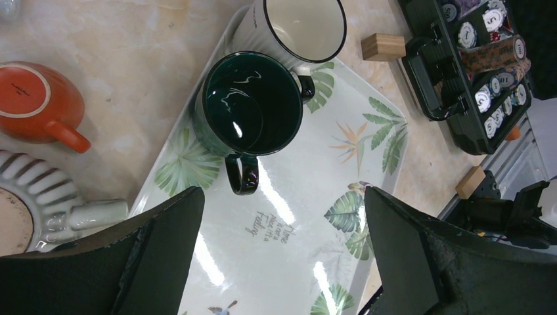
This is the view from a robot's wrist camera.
The Euclidean distance from the gripper fingertips to the leaf-print tray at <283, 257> is 21.4 cm.
Measured sideways from the fingers, the position of the orange mug at <41, 100> is 17.2 cm to the left.
Measured at the fingertips, my distance to the glossy dark-green ceramic mug at <246, 116> is 18.2 cm.
